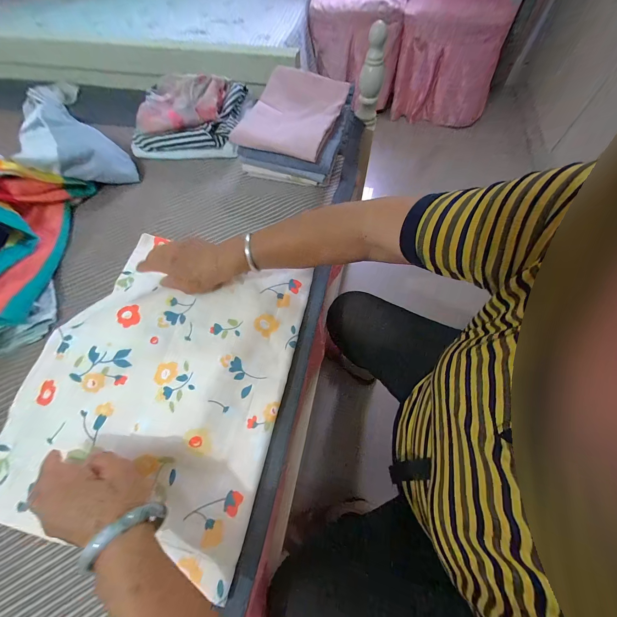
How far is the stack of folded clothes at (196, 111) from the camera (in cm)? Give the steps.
Opposite edges: (138, 107), (250, 106)
Actual span: about 26.0 cm
Apparent span = sqrt((250 - 138)^2 + (107 - 106)^2) = 112 px
Focal length: about 270 px
Depth = focal length * actual span / apparent span = 270 * 26.0 / 112 = 62.7 cm
